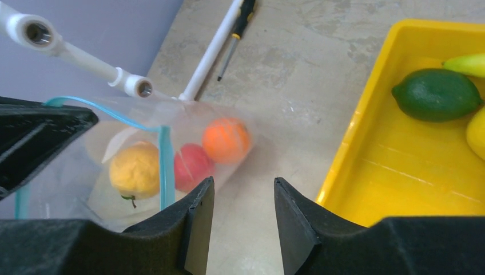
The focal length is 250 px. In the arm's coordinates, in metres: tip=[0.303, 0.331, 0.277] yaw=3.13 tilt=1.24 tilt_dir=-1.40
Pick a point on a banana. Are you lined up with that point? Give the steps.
Banana: pixel (467, 65)
Going straight down, the gripper lands at: (326, 217)
Offset right in the image ≈ 0.190 m
Offset up in the image ≈ 0.156 m
Image right, in the arm's axes = (cos(yaw), sin(yaw)) = (cos(3.13), sin(3.13)) = (-1.000, 0.012)
Image up, in the arm's axes = (-sin(yaw), cos(yaw)) = (-0.012, -1.000)
Move = offset right × image right + offset up × image up = 0.190 × (-1.000, 0.012) + 0.156 × (-0.012, -1.000) = (-0.192, -0.154) m
Goal = tip + move = (0.303, 0.331) + (-0.192, -0.154) = (0.111, 0.177) m
Length of the move = √((-0.192)² + (-0.154)²) = 0.246 m
Lined up (within 0.02 m)? 0.246 ≥ 0.02, so no
